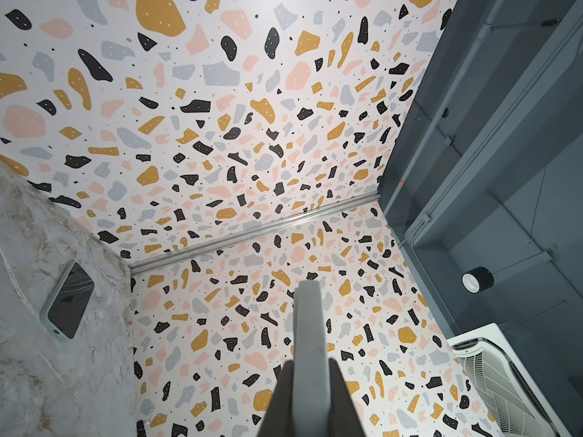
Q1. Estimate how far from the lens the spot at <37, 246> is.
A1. 490 millimeters

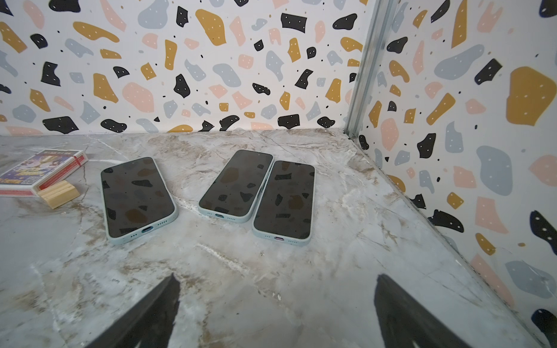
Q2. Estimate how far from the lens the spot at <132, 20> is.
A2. 354 millimeters

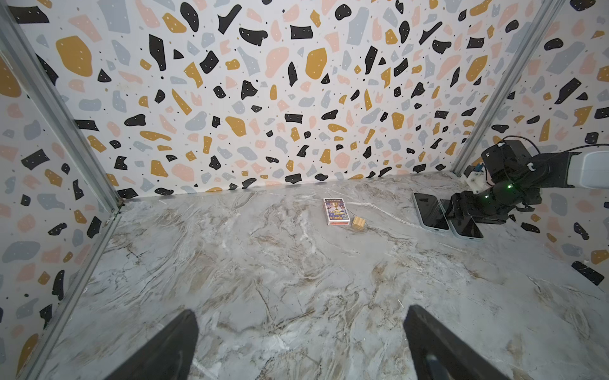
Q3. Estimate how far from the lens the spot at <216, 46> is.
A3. 471 millimeters

